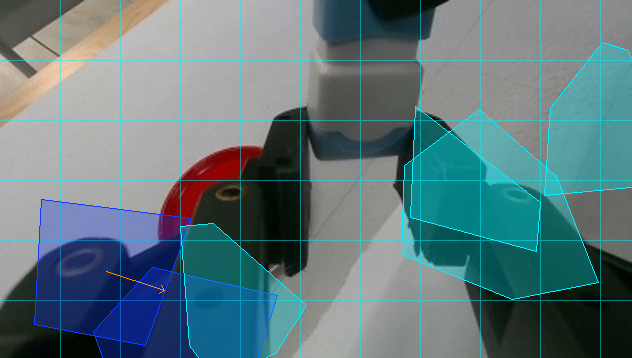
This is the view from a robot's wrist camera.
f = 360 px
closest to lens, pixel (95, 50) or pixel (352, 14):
pixel (352, 14)
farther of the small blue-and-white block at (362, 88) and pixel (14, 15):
pixel (14, 15)
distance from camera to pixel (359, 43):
9.1 centimetres
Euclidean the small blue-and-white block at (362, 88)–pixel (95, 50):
40.0 centimetres
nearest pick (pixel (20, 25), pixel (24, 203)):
pixel (24, 203)
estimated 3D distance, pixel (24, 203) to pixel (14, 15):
137.6 centimetres
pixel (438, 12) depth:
25.9 centimetres
